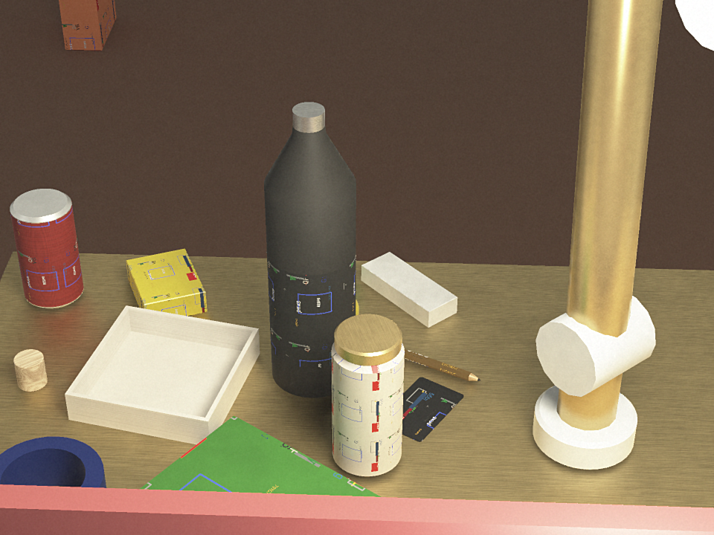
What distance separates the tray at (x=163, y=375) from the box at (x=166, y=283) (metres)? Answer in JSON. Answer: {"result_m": 0.13}
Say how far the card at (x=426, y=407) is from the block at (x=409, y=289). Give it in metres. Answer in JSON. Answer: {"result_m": 0.18}
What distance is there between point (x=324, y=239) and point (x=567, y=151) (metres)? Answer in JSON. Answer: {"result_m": 2.45}
